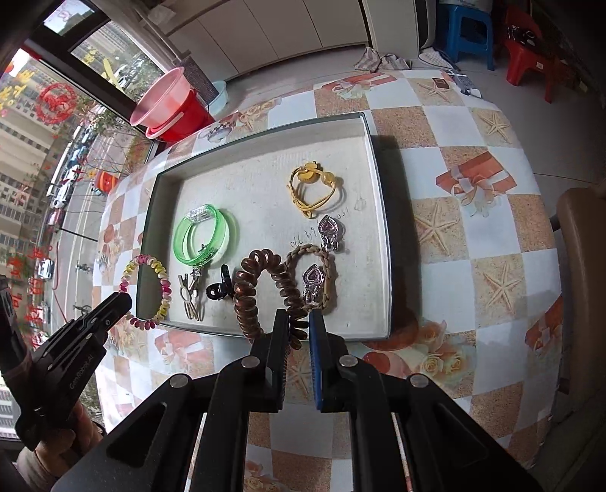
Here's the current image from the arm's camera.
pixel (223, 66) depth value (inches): 43
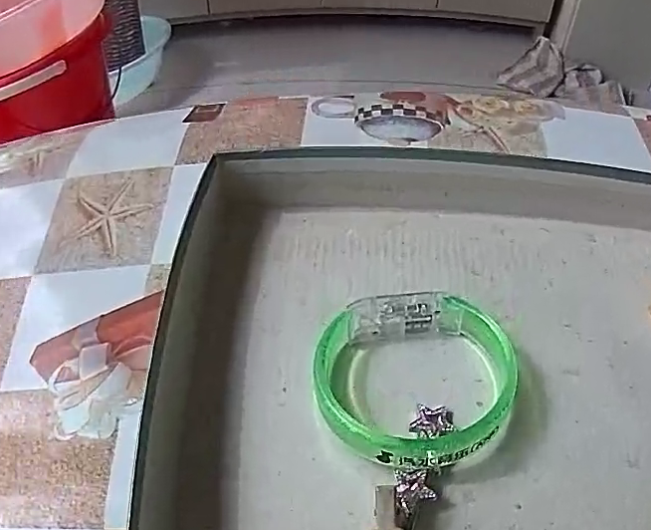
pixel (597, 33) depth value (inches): 53
